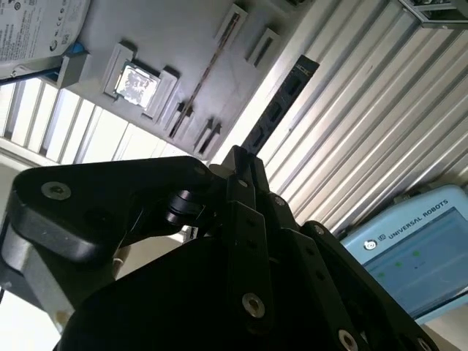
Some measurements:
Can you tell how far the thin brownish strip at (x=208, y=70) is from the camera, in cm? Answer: Looks like 29 cm.
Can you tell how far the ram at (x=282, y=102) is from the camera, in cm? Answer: Looks like 14 cm.
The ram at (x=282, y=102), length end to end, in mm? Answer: Probably 54 mm.
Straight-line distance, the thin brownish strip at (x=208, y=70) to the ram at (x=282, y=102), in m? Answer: I get 0.17 m.
